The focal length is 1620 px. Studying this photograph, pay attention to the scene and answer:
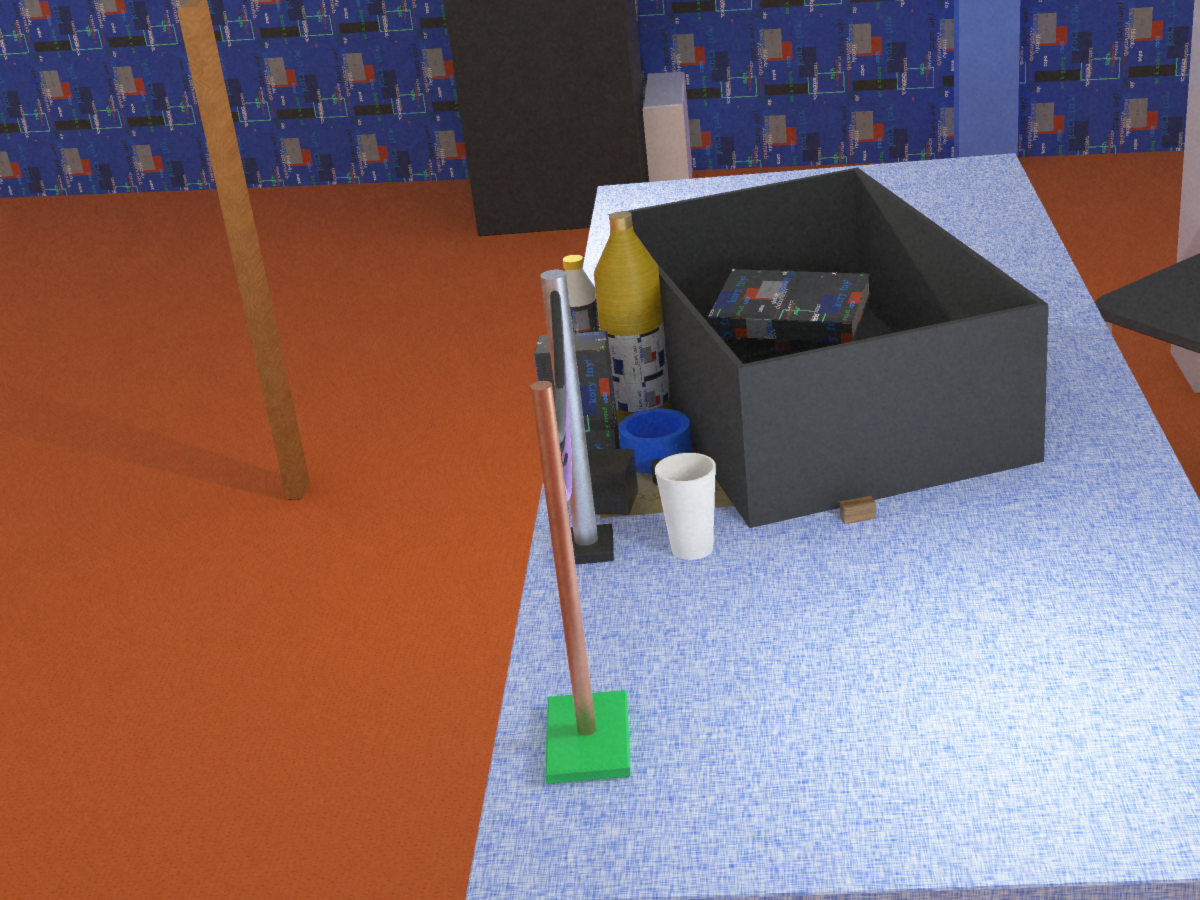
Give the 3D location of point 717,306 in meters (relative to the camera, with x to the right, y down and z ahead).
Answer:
(0.167, -0.204, 2.298)

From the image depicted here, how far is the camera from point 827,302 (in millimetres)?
2266

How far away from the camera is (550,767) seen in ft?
5.30

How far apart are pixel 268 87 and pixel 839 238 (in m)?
3.45

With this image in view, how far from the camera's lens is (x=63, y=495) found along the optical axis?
12.325 feet

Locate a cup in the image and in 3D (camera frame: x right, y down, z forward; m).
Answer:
(688,503), at (0.105, 0.063, 1.912)

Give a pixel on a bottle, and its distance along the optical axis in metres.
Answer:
[632, 320], 2.172 metres

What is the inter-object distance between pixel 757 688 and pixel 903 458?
17.43 inches

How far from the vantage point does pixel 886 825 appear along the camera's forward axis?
151.2 centimetres

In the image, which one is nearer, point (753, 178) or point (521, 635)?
point (521, 635)

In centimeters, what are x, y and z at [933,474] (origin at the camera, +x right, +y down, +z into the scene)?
(42.2, 3.1, 204.4)

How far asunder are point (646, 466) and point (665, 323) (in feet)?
0.68

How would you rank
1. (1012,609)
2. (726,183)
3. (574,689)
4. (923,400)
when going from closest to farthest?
(574,689) → (1012,609) → (923,400) → (726,183)

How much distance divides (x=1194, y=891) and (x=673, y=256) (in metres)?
1.32

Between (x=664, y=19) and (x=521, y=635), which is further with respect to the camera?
(x=664, y=19)

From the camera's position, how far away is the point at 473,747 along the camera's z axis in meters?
2.77

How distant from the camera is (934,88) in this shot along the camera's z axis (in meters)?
5.09

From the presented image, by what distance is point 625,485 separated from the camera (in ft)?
6.72

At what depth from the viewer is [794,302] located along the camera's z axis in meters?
2.28
